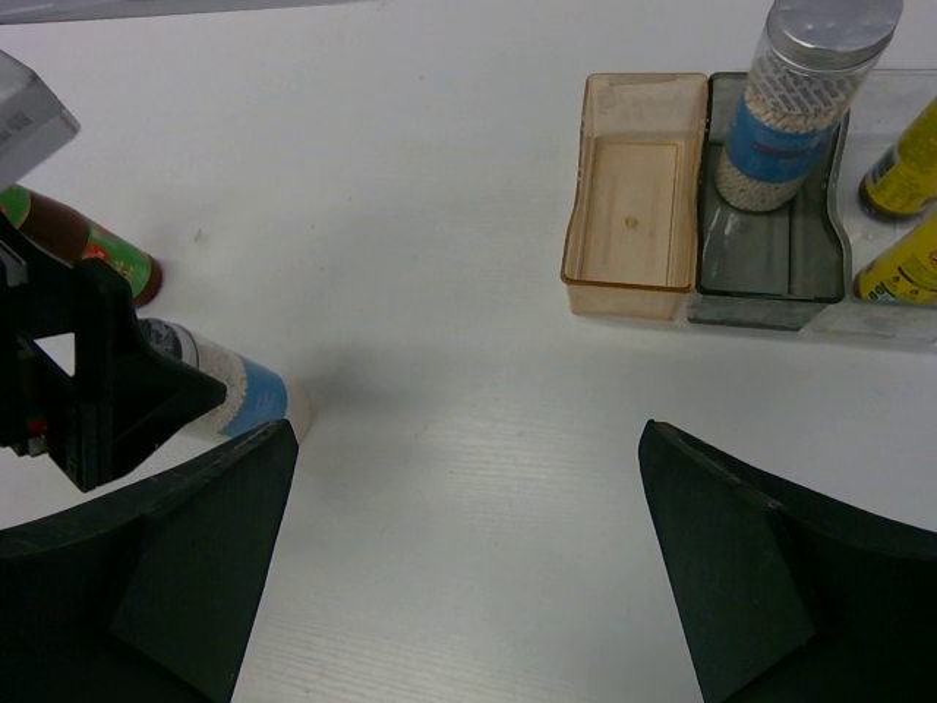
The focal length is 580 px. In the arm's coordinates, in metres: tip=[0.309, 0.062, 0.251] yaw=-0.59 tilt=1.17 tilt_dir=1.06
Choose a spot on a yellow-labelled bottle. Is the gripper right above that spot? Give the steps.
Yellow-labelled bottle: pixel (899, 186)
Where the gripper would land: (541, 493)
Offset right in the picture ≈ 0.232 m
Offset up in the picture ≈ 0.180 m
Picture right, in the arm's axes = (cos(yaw), sin(yaw)) = (cos(-0.59), sin(-0.59)) = (0.831, -0.556)
Picture up, in the arm's axes = (-sin(yaw), cos(yaw)) = (0.556, 0.831)
Move = offset right × picture right + offset up × picture up = 0.232 × (0.831, -0.556) + 0.180 × (0.556, 0.831) = (0.293, 0.021) m
Goal = tip + move = (0.309, 0.062) + (0.293, 0.021) = (0.602, 0.083) m
Distance to move = √(0.293² + 0.021²) = 0.294 m
Lined up (within 0.02 m)? 0.294 ≥ 0.02, so no
